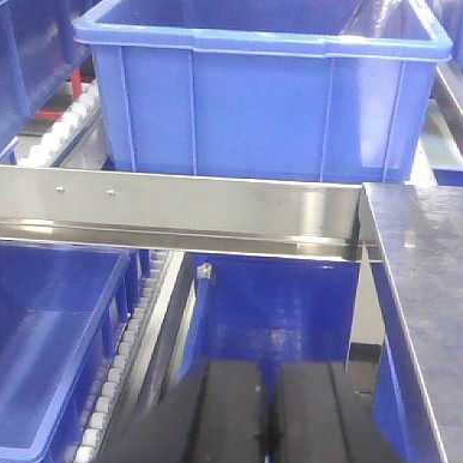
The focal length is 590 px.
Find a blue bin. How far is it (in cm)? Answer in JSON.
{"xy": [245, 89], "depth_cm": 56.2}
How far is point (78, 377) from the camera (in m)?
0.921
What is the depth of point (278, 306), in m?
1.221
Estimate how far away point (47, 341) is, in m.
1.142
